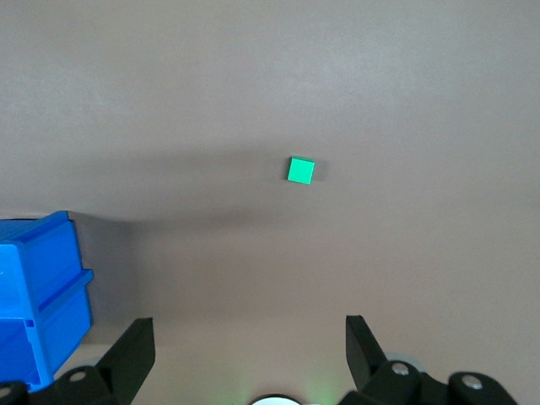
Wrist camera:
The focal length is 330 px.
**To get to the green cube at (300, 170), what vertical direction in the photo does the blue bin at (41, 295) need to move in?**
up

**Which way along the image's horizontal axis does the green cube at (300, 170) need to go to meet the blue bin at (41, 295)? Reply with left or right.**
left

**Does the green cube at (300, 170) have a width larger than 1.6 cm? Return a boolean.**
true

